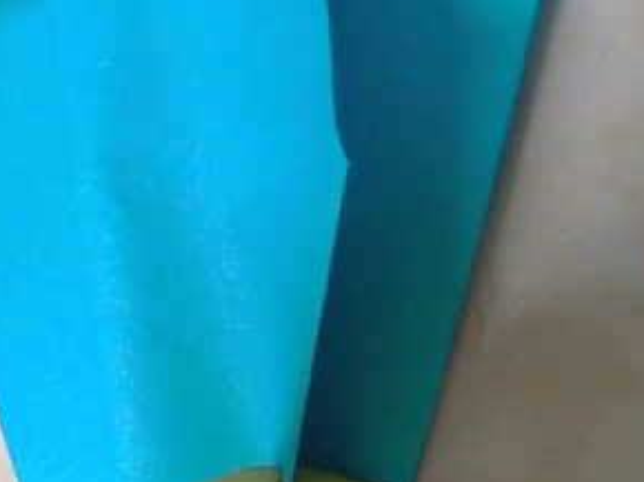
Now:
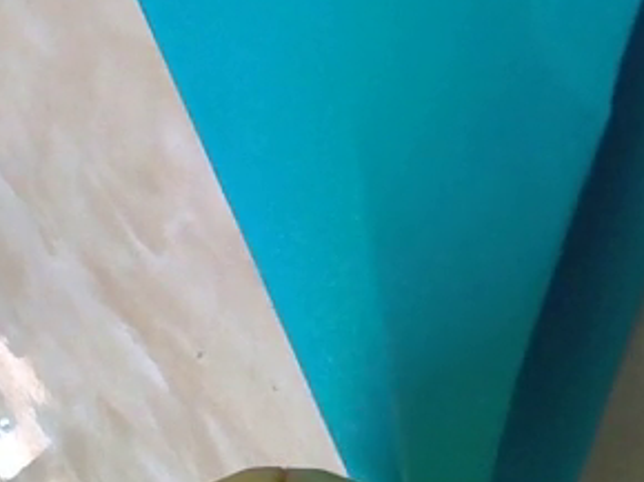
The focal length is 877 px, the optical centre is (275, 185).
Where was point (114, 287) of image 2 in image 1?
out of view
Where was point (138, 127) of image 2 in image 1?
out of view
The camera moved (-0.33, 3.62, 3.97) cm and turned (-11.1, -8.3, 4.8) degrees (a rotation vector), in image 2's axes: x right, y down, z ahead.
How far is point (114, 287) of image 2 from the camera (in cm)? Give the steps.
Same point in image 1: out of view, so can't triangulate
Depth ≈ 14.1 cm
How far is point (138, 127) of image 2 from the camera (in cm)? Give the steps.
Same point in image 1: out of view, so can't triangulate
Depth ≈ 11.9 cm
